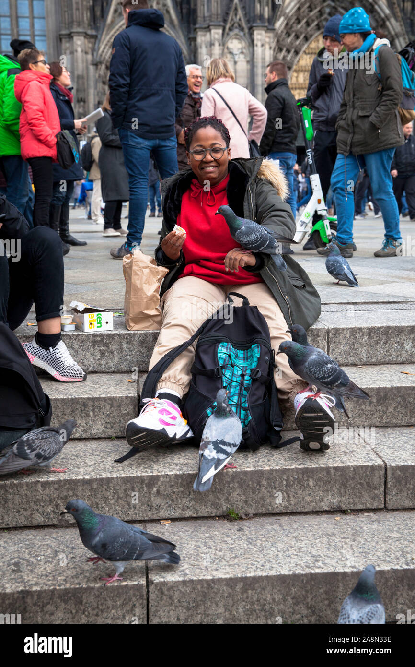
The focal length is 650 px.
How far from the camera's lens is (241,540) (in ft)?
8.69

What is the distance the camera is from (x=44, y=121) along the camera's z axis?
18.9 ft

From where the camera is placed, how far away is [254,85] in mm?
24344

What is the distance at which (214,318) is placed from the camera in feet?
10.7

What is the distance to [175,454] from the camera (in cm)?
299

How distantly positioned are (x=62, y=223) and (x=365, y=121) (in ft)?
12.8

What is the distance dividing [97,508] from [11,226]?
145 cm

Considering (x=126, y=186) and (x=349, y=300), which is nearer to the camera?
(x=349, y=300)

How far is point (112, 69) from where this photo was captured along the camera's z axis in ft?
18.9

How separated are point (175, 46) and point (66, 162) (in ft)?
4.88

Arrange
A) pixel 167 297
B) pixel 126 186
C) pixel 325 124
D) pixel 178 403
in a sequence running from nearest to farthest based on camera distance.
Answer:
pixel 178 403
pixel 167 297
pixel 325 124
pixel 126 186

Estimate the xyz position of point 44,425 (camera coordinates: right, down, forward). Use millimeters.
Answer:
(-727, 410, 2912)

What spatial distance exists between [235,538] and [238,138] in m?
4.50

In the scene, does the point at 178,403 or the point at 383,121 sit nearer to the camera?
the point at 178,403

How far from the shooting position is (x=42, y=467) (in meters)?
2.82

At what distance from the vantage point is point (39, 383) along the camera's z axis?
2893mm

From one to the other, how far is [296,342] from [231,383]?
36 centimetres

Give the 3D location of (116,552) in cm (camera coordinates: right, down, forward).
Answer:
(-32, 77, 231)

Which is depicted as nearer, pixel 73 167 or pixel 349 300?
pixel 349 300

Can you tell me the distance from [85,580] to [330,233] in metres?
5.74

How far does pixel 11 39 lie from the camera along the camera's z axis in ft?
82.8

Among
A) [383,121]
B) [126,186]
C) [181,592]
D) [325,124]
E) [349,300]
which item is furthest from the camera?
[126,186]

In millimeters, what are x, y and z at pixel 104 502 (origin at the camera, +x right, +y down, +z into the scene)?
(-446, 727, 2812)
